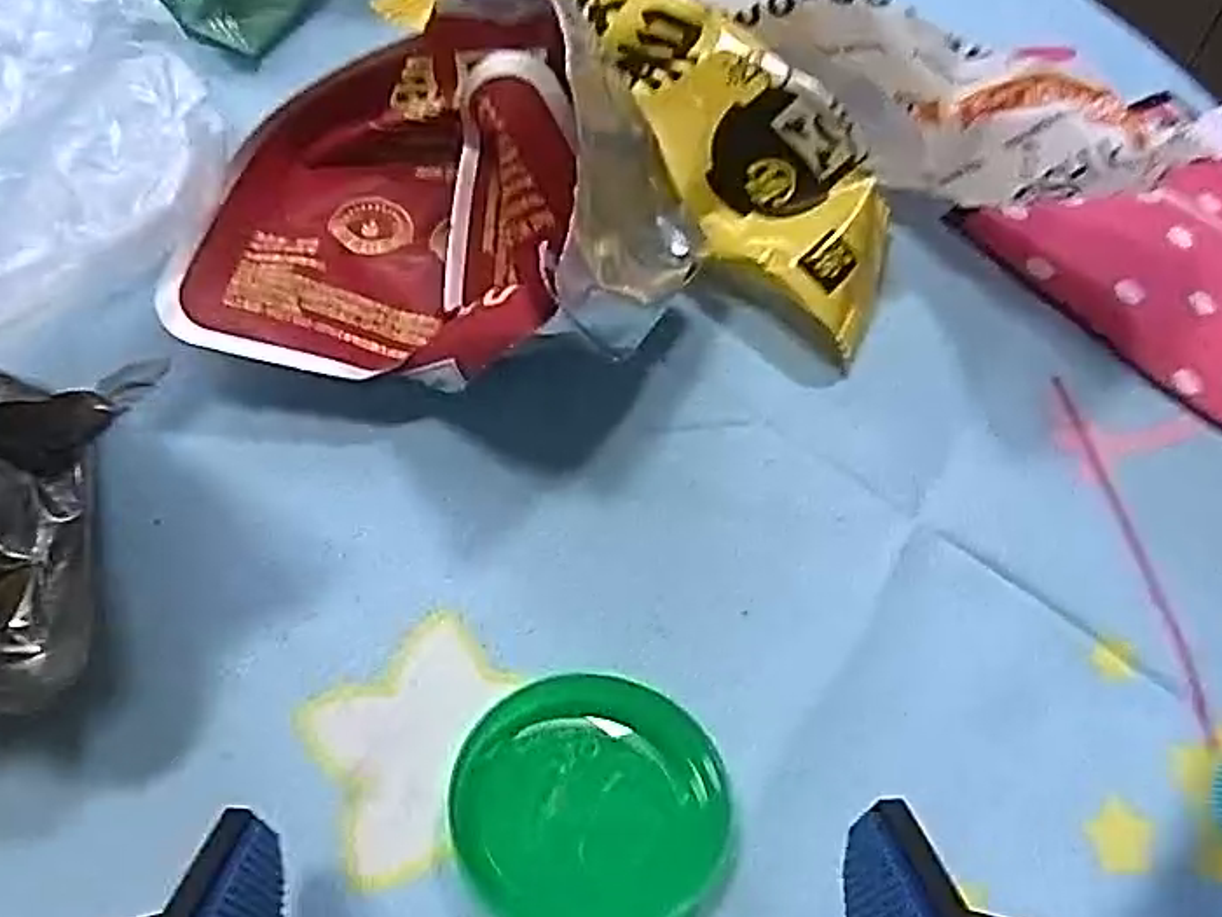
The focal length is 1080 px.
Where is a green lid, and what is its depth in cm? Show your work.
Pixel: (594, 837)
Edge pixels: (446, 816), (734, 816)
Size in pixels = 734 - 446 = 288 px
Real size ≈ 3.8 cm
Depth = focal length * real size / size in pixels = 1080 * 3.8 / 288 = 14.2 cm
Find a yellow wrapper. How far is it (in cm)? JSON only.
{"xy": [739, 130], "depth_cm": 17.7}
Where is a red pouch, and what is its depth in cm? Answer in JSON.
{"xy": [390, 217], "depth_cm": 18.1}
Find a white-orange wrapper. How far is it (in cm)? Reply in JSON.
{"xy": [913, 60], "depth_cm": 17.7}
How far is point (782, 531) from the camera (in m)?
0.17
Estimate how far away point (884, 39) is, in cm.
17.8
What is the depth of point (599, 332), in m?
0.15
